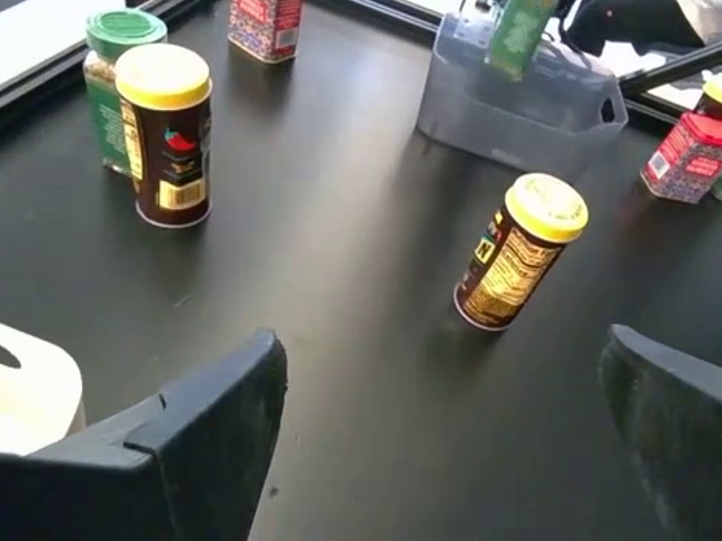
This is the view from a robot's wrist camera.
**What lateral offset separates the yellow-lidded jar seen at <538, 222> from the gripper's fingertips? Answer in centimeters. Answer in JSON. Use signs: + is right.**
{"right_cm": 7.7}

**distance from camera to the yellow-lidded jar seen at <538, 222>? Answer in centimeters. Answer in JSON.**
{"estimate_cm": 31.1}

